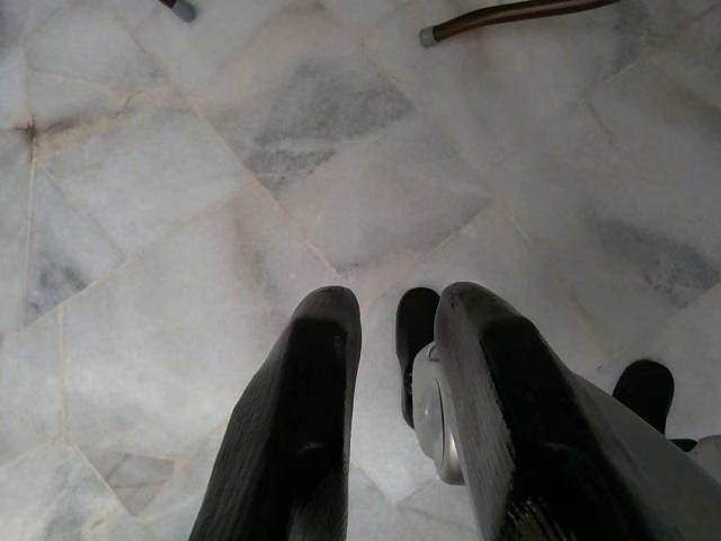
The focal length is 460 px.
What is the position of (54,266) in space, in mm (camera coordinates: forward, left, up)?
(702, 483, 4)

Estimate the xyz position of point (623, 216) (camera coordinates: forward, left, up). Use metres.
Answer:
(0.657, -0.381, 0.077)

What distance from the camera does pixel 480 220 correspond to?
66.6 cm

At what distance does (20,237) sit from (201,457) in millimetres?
447

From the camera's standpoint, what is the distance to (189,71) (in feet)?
2.32

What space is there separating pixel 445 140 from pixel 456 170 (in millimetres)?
49

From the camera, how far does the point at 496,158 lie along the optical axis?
66.9 cm

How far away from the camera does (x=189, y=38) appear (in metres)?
0.71

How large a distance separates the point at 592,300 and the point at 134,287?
68.6cm

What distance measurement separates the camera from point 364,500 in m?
0.66

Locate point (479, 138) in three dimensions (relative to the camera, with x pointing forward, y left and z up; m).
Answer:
(0.673, -0.173, 0.196)

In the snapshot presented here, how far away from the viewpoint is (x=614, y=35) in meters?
0.67

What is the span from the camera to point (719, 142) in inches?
25.89

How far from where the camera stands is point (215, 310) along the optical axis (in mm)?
684

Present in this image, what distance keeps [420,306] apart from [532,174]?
25.7 centimetres

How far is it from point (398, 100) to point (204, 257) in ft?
1.24

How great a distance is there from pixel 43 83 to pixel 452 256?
70.6 cm

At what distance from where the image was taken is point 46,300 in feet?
2.29
